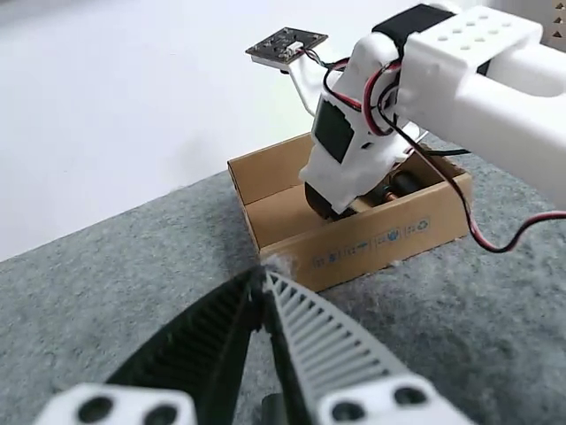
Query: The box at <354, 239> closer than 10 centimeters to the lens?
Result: no
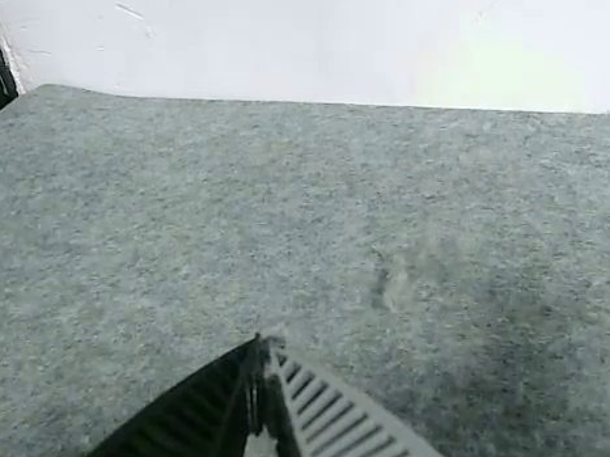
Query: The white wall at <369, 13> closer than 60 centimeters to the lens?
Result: yes
